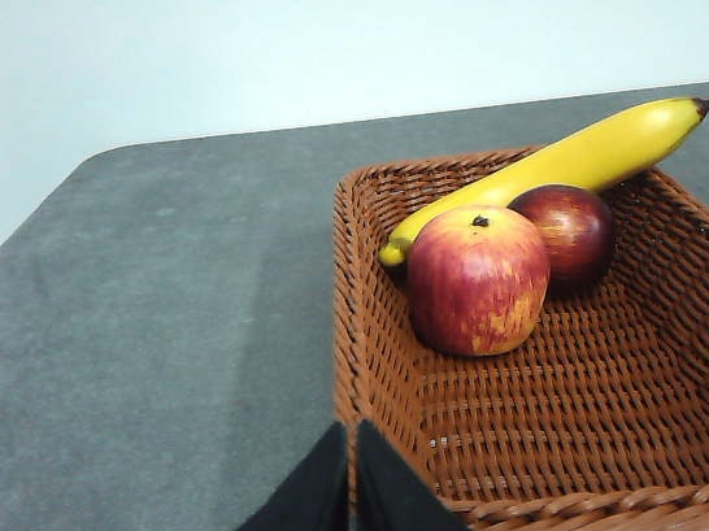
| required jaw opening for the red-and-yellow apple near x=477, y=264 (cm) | 6.5 |
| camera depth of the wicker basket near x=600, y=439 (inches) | 10.0 |
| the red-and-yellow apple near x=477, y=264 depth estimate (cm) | 26.6 |
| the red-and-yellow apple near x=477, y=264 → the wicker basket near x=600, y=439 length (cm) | 9.2 |
